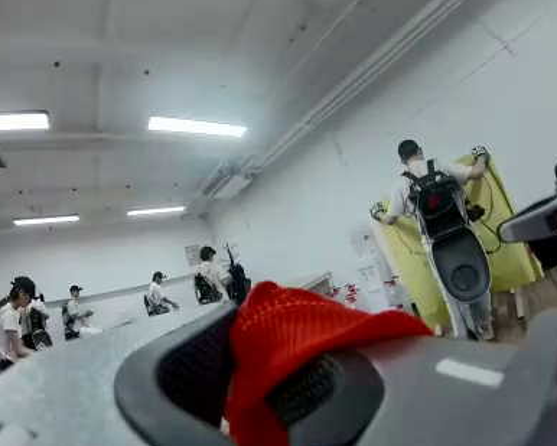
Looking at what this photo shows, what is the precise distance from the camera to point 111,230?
454.6 centimetres

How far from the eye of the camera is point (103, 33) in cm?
127.9

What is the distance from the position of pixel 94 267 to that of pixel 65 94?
404.0 centimetres

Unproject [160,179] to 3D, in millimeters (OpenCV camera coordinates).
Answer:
(-2558, -923, 4239)

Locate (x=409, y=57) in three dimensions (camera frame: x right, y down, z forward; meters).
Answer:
(1.774, -2.038, 2.185)

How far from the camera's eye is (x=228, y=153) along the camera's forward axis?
3466 mm

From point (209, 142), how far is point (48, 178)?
316.2 centimetres

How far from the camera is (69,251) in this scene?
3712mm

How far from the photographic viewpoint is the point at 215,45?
2087mm

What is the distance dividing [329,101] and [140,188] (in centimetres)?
421.6

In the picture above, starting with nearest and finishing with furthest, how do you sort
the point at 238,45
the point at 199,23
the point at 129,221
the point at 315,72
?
the point at 199,23 → the point at 238,45 → the point at 315,72 → the point at 129,221

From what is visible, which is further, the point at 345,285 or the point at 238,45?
the point at 345,285

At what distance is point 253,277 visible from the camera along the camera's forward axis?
5.20 m

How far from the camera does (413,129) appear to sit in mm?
2417

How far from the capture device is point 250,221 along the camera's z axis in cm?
500.8

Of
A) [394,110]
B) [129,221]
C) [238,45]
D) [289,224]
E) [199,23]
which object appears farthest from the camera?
[129,221]

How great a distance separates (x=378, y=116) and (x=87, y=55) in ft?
12.09

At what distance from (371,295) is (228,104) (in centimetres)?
354.7

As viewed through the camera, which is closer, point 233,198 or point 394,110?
point 394,110

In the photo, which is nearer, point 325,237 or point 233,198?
point 325,237

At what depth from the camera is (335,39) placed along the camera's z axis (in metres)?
2.45

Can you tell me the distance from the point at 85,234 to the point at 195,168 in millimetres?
3262

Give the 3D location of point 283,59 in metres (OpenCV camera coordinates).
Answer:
(0.155, -2.401, 2.727)
